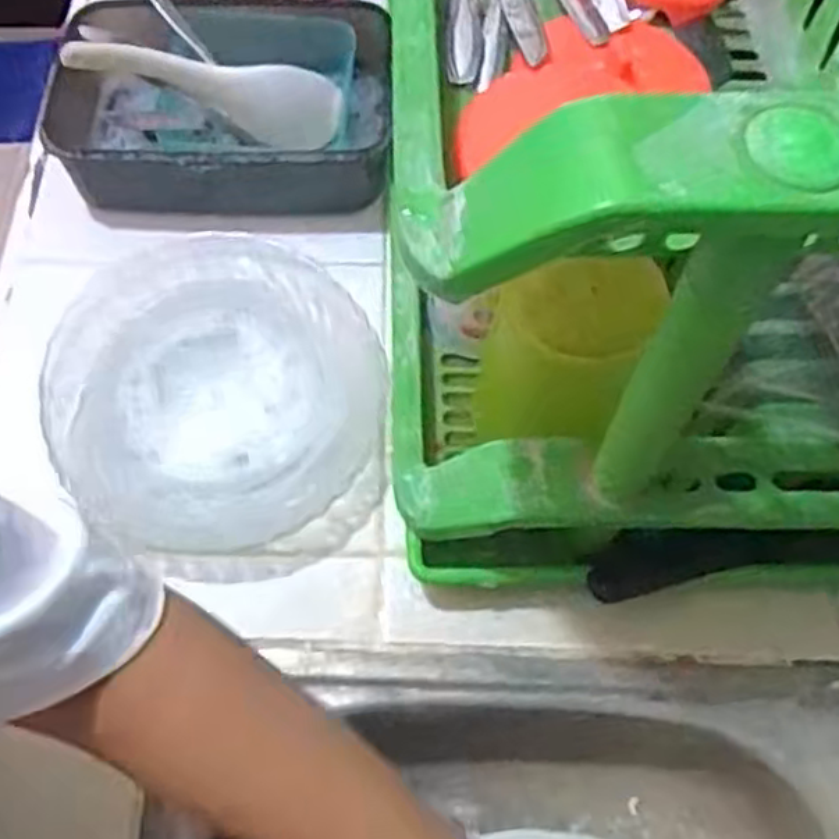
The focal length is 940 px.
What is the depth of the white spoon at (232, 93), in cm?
62.3
